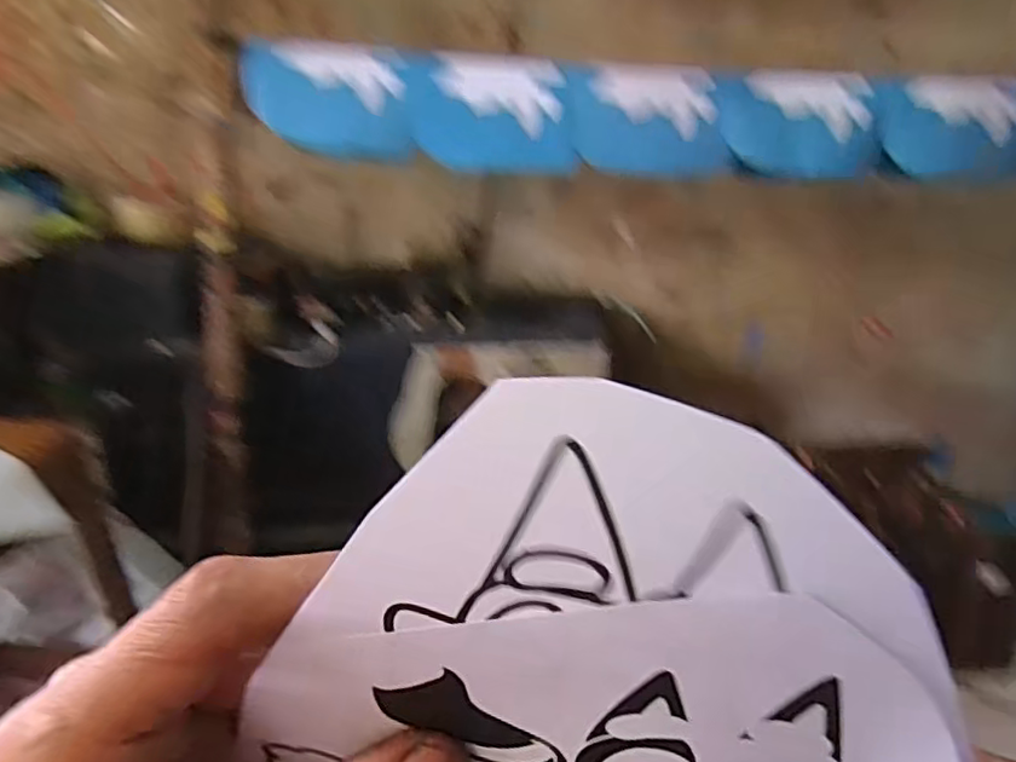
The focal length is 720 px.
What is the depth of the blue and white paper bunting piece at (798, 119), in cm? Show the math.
Opposite edges: (720, 125), (874, 125)
Real size ~ 17.9 cm
Size in pixels = 874 - 720 = 154 px
Depth = focal length * real size / size in pixels = 720 * 17.9 / 154 = 83.7 cm
